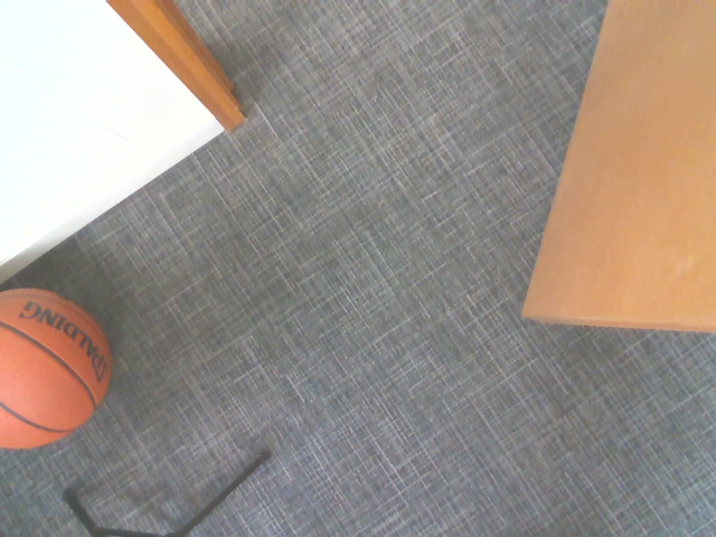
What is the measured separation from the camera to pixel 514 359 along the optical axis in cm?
100.6

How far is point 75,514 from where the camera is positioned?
3.324 ft

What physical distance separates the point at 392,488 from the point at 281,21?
0.725 meters

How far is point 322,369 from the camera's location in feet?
3.337

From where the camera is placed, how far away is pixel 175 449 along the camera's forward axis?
1.018 metres

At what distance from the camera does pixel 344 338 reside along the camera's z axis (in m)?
1.019

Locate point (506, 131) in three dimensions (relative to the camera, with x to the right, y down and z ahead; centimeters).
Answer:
(22.1, -19.7, 102.7)

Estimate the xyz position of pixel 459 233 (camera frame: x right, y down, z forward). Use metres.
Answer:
(0.150, -0.044, 1.021)

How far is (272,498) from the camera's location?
3.308 feet

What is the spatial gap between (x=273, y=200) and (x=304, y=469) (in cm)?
40.5

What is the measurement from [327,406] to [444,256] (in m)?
0.285

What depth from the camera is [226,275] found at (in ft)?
3.384

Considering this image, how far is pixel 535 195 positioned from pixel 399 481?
47.1 centimetres

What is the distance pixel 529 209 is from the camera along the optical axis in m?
1.019

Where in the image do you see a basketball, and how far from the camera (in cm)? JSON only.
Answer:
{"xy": [50, 369], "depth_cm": 86.1}
